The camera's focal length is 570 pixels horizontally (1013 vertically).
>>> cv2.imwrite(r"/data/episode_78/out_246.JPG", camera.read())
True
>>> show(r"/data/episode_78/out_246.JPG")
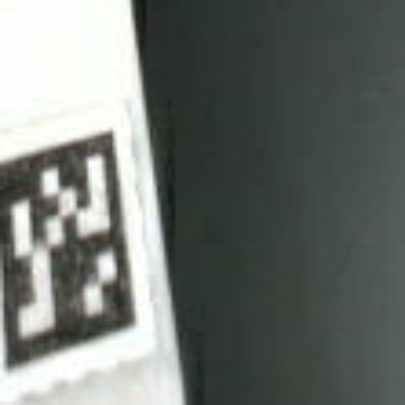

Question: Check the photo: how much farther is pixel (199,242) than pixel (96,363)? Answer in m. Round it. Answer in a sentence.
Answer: In this image, pixel (199,242) is behind pixel (96,363) by roughly 0.04m.

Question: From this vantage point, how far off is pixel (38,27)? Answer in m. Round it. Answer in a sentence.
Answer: The distance between the lens and pixel (38,27) is 0.10m.

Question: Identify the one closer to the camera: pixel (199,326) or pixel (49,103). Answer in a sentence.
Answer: Between pixel (49,103) and pixel (199,326), the nearer to the camera turns out to be pixel (49,103).

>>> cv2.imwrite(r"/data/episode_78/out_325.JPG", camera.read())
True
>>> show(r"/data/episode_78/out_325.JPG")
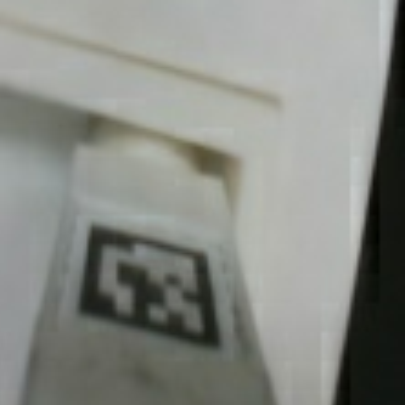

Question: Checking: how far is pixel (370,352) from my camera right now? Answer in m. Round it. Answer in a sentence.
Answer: Looking through the camera, pixel (370,352) is about 0.16m away.

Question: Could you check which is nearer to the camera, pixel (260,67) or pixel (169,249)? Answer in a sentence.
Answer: Of pixel (260,67) and pixel (169,249), nearest the camera position is pixel (169,249).

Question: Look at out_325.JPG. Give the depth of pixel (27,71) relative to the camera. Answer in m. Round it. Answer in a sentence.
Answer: From where the picture was taken, pixel (27,71) is about 0.11m away.

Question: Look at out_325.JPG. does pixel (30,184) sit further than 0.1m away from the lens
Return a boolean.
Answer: true

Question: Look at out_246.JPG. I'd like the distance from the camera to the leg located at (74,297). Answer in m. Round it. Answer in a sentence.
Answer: The z-distance from the camera to the leg located at (74,297) is 0.09m.

